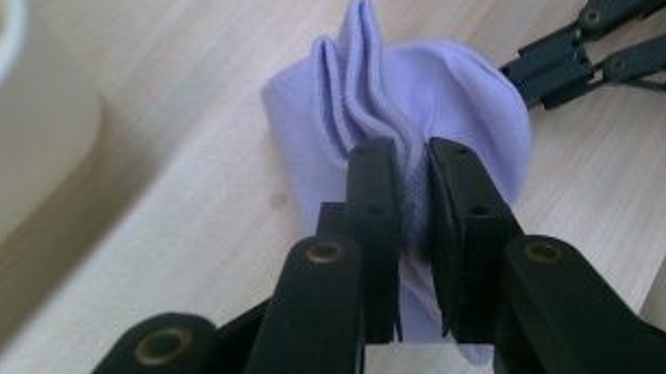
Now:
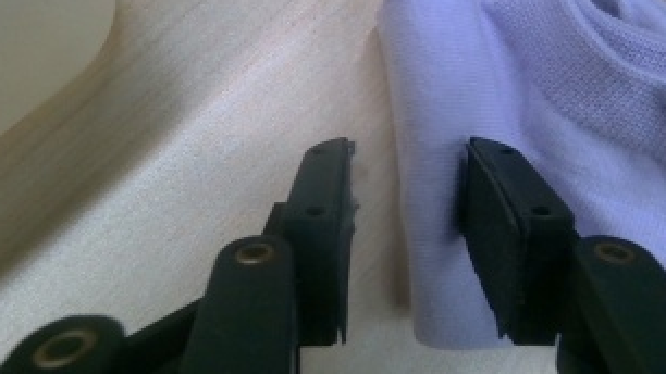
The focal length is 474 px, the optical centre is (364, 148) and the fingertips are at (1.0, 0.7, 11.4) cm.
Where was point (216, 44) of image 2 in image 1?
[172, 125]
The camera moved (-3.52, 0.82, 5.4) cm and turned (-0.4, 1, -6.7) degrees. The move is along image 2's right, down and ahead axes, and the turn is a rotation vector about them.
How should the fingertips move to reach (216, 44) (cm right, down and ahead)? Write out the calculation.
Same point in image 1: (172, 125)
Lens distortion: small
With the camera's turn undone = (172, 125) rotated by (0.4, -1, 6.7) degrees = (166, 99)
Disparity in y = 99 - 44 = 55 px
Pixels from centre = 99 - 148 = -49 px
Depth = (focal length * move down - pixels from centre * move ahead) / disparity = (474 * 0.82 - (-49) * 5.4) / 55 = (388.68 - (-264.6)) / 55 = 653.28 / 55 = 11.9 cm
Right of the camera = (x - centre x) * depth / focal length = (216 - 364) * 11.9 / 474 = -3.7 cm
Down from the camera = (y - centre y) * depth / focal length = (44 - 148) * 11.9 / 474 = -2.6 cm
From the fingertips = (right, down, depth) - fingertips = (-3.7, -2.6, 11.9) - (1.0, 0.7, 11.4) = (-4.7, -3.3, 0.5) cm
Would the fingertips close on that exact spot? no
